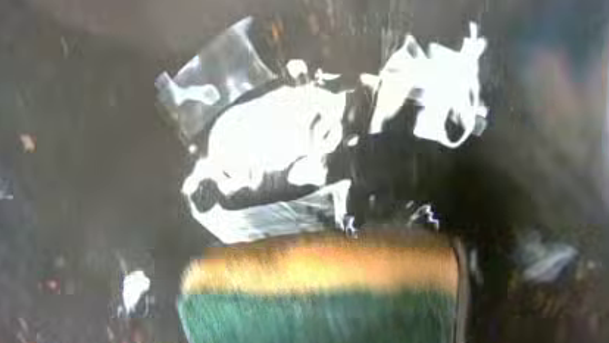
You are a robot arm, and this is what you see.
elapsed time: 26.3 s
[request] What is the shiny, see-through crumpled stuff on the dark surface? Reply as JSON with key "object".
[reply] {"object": "crumpled clear plastic or film"}
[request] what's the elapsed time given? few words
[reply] 26.3 s elapsed
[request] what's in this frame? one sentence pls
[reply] Crumpled clear plastic or film and some small bits lie on a dark surface, with a two-tone object at the bottom edge.
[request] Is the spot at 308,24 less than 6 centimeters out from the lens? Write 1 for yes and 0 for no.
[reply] 0
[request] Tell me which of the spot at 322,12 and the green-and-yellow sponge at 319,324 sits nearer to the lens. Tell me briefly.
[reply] Should be the green-and-yellow sponge at 319,324.
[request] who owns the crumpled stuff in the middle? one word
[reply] Unknown
